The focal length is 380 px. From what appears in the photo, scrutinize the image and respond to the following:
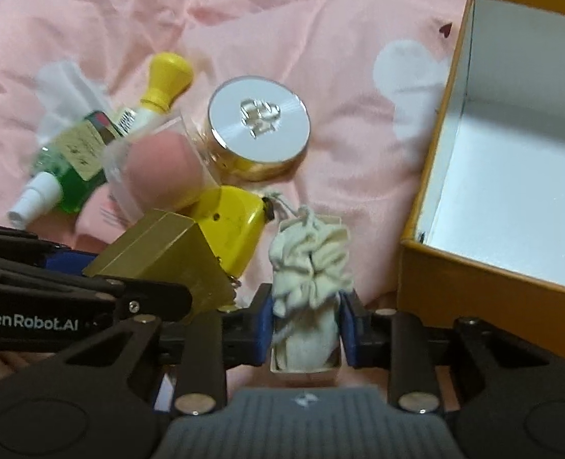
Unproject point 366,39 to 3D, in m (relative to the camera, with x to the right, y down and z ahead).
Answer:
(0.067, -0.155, 0.279)

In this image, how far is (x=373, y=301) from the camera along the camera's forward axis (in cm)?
22.0

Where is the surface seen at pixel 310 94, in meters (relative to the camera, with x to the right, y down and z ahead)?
(0.020, -0.103, 0.279)

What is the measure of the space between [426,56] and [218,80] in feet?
0.558

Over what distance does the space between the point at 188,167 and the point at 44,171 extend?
9.9 centimetres

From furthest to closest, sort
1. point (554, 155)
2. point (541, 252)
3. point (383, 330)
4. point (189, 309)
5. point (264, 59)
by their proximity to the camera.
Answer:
point (264, 59)
point (554, 155)
point (541, 252)
point (189, 309)
point (383, 330)

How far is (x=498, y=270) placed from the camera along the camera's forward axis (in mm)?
103

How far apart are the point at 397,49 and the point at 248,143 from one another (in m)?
0.144

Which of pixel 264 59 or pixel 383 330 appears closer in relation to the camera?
pixel 383 330

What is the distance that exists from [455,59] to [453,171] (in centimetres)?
10.6

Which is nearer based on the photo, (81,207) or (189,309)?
(189,309)

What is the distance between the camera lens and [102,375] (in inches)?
2.46

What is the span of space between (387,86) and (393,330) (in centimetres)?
21.9

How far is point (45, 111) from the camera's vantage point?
0.238 metres

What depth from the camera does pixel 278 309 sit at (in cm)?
12.6

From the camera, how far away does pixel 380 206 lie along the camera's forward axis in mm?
231

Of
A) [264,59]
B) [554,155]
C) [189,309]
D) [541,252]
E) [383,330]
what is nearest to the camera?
[383,330]

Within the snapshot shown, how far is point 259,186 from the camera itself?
0.256m

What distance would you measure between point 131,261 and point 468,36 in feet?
0.776

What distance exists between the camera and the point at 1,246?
5.86 inches

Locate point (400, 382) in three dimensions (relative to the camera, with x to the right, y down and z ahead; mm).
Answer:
(21, 28, 64)

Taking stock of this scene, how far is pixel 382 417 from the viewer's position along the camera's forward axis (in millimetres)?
53

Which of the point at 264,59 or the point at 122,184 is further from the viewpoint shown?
the point at 264,59
